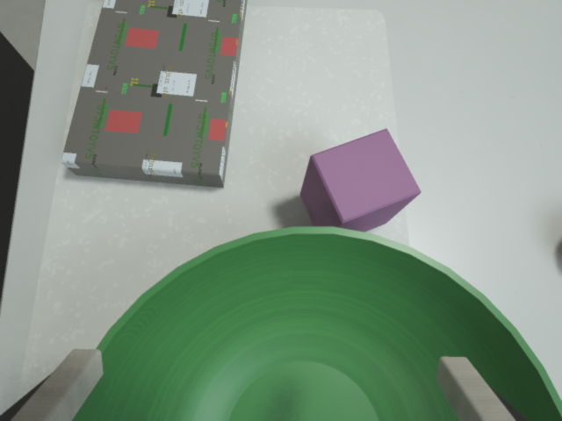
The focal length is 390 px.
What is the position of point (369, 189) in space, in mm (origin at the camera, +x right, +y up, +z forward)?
(40, 10, 178)

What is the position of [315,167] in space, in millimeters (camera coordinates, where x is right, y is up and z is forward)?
(16, 20, 181)

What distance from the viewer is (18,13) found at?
105.6cm

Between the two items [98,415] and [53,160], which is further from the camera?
[53,160]

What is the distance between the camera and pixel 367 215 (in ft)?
0.589

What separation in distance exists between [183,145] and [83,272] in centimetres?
8.9

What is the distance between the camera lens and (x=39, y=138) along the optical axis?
239mm

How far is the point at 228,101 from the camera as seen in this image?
0.229m

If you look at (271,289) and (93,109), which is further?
(93,109)

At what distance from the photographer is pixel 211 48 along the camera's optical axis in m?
0.239

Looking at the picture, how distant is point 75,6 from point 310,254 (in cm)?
24.2

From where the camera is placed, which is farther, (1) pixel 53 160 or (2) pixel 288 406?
(1) pixel 53 160

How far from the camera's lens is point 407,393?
0.195 meters

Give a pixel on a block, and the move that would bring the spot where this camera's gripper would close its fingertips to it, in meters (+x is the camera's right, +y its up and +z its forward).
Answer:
[358, 183], offset (0.038, 0.054, 0.074)

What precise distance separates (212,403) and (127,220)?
11.0 cm

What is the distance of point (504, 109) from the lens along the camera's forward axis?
26.1cm

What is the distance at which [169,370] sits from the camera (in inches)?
7.07

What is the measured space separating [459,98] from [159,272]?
22.2 cm

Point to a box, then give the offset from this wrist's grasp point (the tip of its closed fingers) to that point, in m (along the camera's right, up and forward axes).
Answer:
[159, 92], offset (-0.068, 0.110, 0.124)
